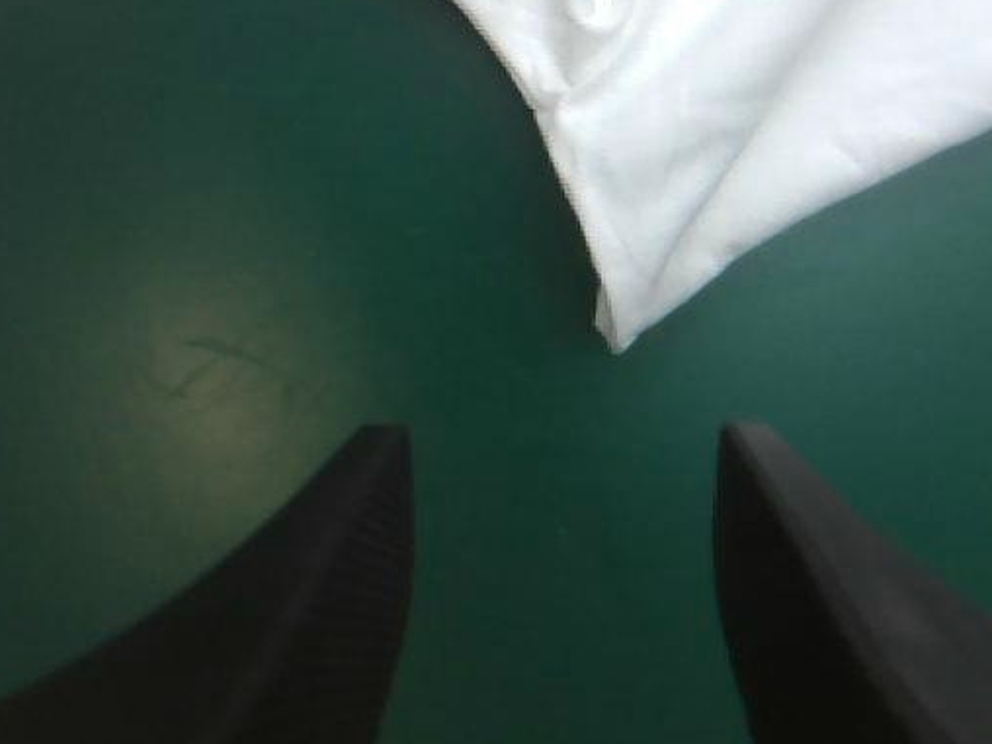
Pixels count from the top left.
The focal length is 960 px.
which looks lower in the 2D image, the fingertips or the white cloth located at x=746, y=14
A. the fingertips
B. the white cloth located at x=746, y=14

A.

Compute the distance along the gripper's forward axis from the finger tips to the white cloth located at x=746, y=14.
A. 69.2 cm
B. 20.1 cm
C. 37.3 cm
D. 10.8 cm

D.

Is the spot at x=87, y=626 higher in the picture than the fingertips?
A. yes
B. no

B.

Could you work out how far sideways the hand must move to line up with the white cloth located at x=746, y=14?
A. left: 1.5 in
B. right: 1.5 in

B.

